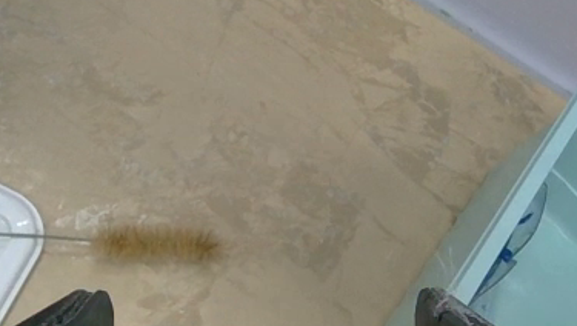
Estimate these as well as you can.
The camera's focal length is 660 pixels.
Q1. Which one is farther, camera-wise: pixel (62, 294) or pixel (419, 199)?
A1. Pixel (419, 199).

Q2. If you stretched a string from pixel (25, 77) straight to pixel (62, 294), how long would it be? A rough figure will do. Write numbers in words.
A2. One hundred sixty-one millimetres.

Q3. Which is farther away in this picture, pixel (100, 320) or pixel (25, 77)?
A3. Pixel (25, 77).

